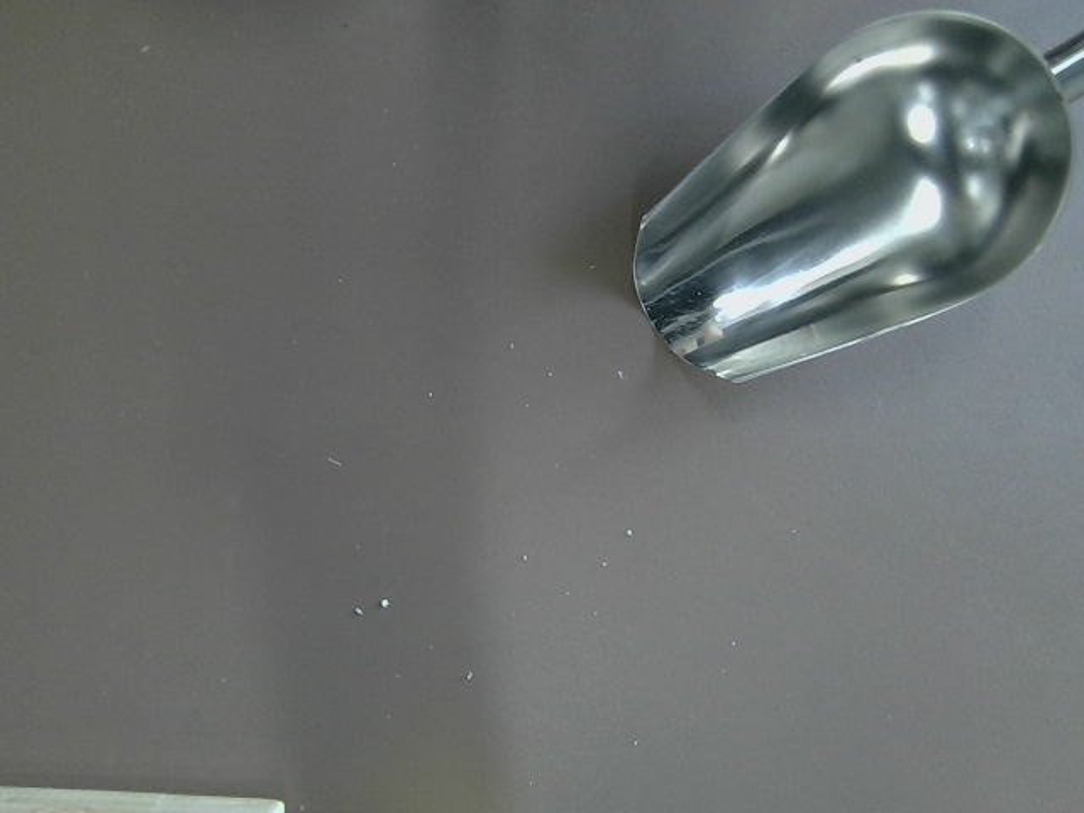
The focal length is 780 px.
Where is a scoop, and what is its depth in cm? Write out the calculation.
Pixel: (856, 195)
Edges: (793, 80), (959, 302)
Size in the image = sqrt((959 - 793)^2 + (302 - 80)^2) = 277 px
Physical size: about 9.7 cm
Distance = focal length * physical size / size in the image = 780 * 9.7 / 277 = 27.3 cm
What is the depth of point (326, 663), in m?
0.319
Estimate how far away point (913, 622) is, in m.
0.313
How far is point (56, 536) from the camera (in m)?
0.317
